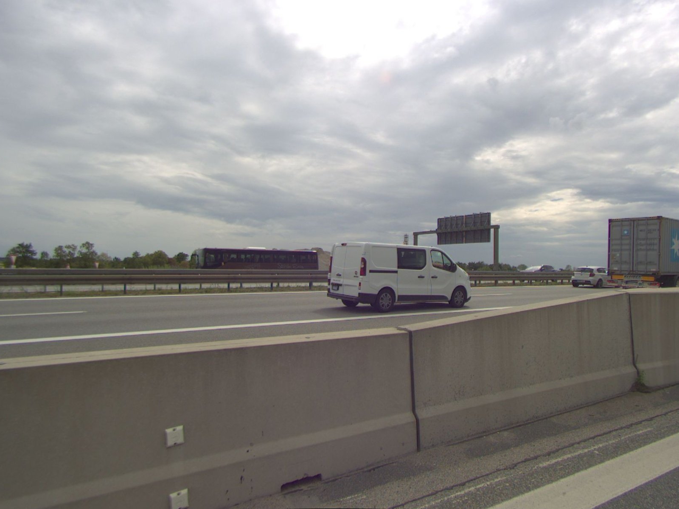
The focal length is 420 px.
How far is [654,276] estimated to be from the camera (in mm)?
21864

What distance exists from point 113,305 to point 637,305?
1166 cm

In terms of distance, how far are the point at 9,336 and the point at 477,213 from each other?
59995 millimetres

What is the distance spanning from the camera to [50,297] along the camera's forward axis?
42.9 ft

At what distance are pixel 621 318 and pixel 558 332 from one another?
1.30 meters

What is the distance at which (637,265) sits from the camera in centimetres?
2099

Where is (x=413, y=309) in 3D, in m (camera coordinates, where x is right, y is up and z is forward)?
(2.10, -1.50, 11.94)

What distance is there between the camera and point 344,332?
8.12m

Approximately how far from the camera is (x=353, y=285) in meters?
11.3

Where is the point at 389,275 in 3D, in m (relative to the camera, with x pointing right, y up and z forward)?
(1.43, -0.59, 11.98)

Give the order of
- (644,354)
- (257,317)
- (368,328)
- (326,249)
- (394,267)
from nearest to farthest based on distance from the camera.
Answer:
(644,354) → (368,328) → (257,317) → (326,249) → (394,267)

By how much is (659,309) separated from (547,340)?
2.26 meters

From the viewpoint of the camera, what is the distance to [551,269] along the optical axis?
1236 inches

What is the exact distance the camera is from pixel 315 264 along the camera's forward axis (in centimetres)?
1084

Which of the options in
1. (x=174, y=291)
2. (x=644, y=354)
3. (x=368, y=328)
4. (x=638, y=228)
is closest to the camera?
(x=644, y=354)

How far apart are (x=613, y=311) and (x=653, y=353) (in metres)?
0.94

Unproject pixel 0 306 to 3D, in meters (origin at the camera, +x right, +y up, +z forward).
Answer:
(-8.81, -1.29, 10.86)

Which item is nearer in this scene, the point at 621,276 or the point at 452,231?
the point at 621,276

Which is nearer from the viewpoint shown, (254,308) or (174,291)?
(254,308)

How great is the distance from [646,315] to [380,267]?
7051mm

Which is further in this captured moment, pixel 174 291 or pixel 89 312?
pixel 174 291

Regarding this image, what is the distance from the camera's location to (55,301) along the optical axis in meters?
12.1

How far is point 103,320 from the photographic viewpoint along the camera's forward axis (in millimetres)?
8850
